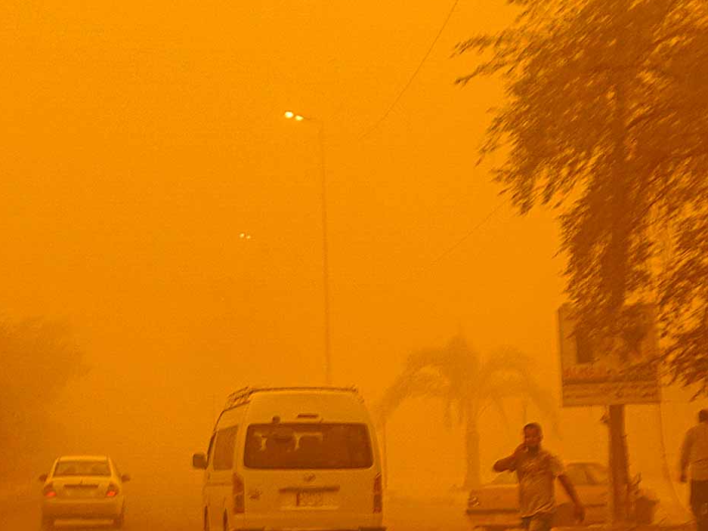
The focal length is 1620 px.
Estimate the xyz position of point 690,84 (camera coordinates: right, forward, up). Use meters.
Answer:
(4.14, 20.39, 2.23)

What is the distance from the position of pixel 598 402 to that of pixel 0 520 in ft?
56.6

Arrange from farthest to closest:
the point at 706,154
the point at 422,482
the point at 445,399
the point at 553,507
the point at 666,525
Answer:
1. the point at 422,482
2. the point at 445,399
3. the point at 666,525
4. the point at 706,154
5. the point at 553,507

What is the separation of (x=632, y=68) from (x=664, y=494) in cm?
2719

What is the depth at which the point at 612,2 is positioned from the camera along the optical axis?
848 inches

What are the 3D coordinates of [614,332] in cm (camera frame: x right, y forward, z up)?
(361, 2292, -93)

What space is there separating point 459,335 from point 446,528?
69.3ft

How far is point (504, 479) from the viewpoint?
3035 centimetres

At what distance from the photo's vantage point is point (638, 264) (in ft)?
73.1

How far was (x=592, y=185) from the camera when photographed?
72.1 ft

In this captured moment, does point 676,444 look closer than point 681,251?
No

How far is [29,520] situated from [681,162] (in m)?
21.0

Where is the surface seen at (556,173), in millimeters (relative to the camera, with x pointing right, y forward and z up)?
(2785, 22680, 1275)

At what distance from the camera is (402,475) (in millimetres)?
72625

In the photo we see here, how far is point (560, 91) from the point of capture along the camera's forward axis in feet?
72.3

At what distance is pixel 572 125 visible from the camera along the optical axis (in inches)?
867

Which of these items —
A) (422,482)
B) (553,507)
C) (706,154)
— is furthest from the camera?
(422,482)

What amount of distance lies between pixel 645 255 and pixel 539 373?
4263 cm

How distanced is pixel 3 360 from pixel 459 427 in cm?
2272

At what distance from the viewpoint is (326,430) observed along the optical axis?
67.0 ft

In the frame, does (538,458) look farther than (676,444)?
No

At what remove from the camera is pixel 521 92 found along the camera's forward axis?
22.7 m

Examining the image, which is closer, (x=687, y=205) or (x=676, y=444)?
(x=687, y=205)
